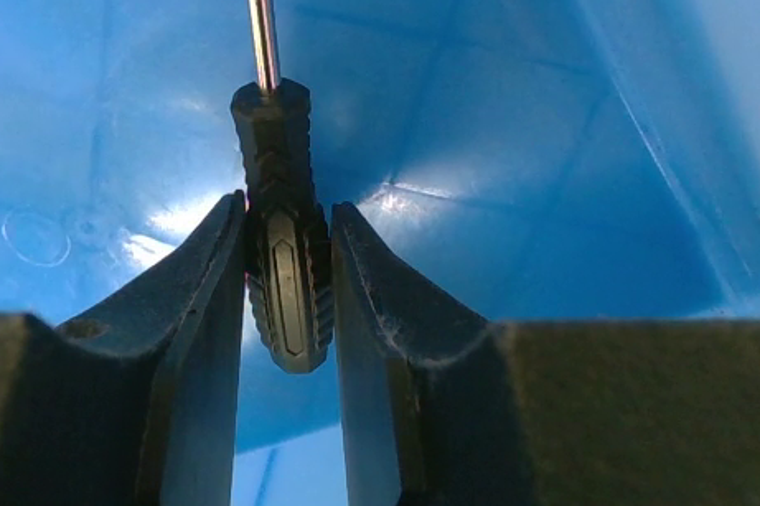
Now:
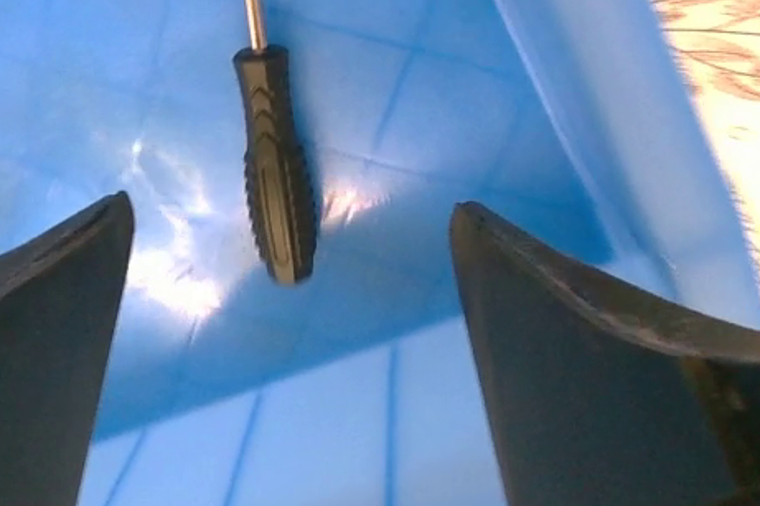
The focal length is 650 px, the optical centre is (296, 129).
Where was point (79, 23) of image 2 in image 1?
[8, 25]
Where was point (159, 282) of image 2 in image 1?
hidden
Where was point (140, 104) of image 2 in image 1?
[96, 122]
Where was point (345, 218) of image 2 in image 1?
hidden
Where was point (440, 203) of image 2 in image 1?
[482, 237]
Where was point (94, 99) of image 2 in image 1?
[39, 118]
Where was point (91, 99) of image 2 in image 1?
[35, 118]
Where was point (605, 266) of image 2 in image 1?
[709, 307]
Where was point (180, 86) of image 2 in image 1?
[141, 98]
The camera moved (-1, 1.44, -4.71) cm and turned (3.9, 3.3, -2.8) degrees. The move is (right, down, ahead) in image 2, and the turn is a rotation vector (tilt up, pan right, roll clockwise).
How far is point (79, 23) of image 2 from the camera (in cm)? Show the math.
In image 1: (8, 25)
Lens distortion: small
Without the rotation = (8, 25) rotated by (-3.9, -3.3, 2.8) degrees = (-31, 53)
Parallax in x = -31 − 79 = -110 px
Pixels from centre = -31 − 296 = -327 px
Depth = (focal length × move right − pixels from centre × move ahead) ÷ parallax = (650 × (-1) − (-327) × (-4.71)) ÷ (-110) = (-650 − 1540.17) ÷ (-110) = -2190.17 ÷ (-110) = 19.9 cm
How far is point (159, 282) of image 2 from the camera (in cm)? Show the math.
In image 1: hidden, so can't triangulate
Depth ≈ 22.9 cm
